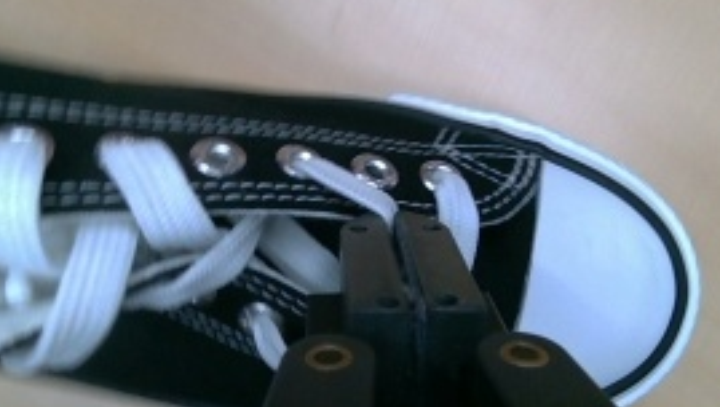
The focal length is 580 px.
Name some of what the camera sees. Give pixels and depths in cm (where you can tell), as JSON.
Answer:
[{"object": "laces", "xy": [177, 223]}, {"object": "white toe cap", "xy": [590, 285], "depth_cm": 18.7}]

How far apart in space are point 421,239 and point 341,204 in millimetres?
30

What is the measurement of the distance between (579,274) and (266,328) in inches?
4.30

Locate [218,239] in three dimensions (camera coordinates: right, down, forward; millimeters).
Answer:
(-29, 7, 118)

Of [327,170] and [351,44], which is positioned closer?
[327,170]

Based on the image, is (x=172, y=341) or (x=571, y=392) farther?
(x=172, y=341)

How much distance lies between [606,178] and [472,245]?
0.239 feet

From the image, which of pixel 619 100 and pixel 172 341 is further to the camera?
pixel 619 100

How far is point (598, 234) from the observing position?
18.8 centimetres

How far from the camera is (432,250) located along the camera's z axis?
9.6 centimetres

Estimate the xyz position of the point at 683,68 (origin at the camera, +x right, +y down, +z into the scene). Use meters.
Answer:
(0.107, -0.045, 0.196)

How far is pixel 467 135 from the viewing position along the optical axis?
166 millimetres

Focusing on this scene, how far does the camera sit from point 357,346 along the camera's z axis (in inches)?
2.86

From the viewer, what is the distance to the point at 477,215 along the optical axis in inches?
5.72

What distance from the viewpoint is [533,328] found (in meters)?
0.18

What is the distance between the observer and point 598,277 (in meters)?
0.19

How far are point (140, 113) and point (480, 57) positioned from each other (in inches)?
4.26

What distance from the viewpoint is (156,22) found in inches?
6.69
